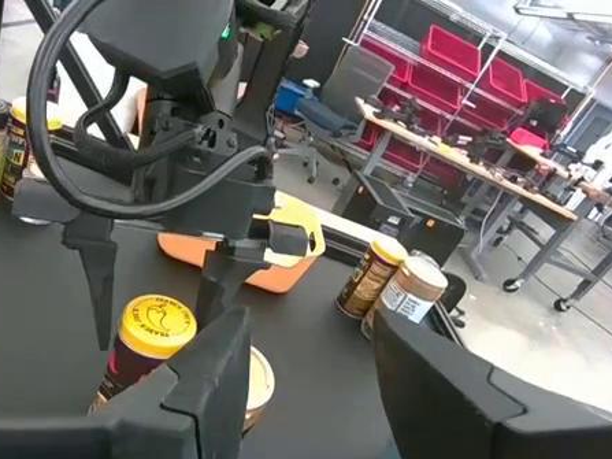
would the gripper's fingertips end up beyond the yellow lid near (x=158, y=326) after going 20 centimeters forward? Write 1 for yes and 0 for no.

1

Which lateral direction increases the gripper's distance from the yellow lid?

Right

